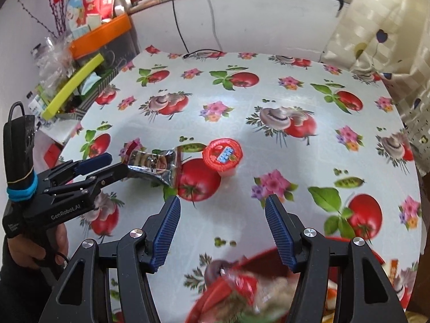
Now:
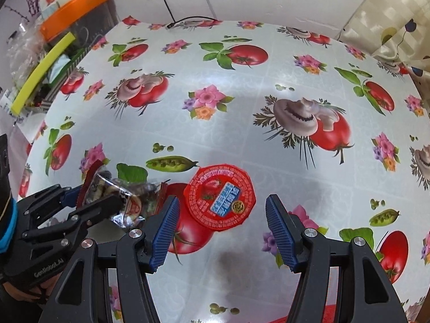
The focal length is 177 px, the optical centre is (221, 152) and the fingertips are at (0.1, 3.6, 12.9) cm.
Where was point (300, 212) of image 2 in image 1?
[276, 174]
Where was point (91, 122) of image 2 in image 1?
[128, 125]
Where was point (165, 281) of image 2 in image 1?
[182, 223]
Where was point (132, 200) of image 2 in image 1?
[161, 160]
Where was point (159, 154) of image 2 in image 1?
[183, 142]
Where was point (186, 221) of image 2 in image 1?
[201, 180]
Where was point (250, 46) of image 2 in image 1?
[246, 73]
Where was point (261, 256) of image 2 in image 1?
[251, 201]
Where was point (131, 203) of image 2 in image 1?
[160, 162]
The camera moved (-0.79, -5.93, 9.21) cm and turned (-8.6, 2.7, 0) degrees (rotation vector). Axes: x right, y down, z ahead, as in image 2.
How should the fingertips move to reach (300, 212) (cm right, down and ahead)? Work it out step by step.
In image 1: (276, 174)
Lens distortion: too large to triangulate
Depth by eye ≈ 14.0 cm
Right of the camera ≈ 7.0 cm
Down from the camera ≈ 5.4 cm
From the fingertips = (right, down, depth) - fingertips = (7.0, 5.4, 14.0) - (0.1, 3.6, 12.9) = (6.9, 1.8, 1.1) cm
Would closing now pinch that exact spot? no
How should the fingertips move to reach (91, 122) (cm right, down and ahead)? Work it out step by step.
In image 1: (128, 125)
Lens distortion: too large to triangulate
Depth by eye ≈ 21.8 cm
Right of the camera ≈ -20.4 cm
Down from the camera ≈ -4.7 cm
From the fingertips = (right, down, depth) - fingertips = (-20.4, -4.7, 21.8) - (0.1, 3.6, 12.9) = (-20.5, -8.3, 8.9) cm
Would closing now pinch that exact spot? no
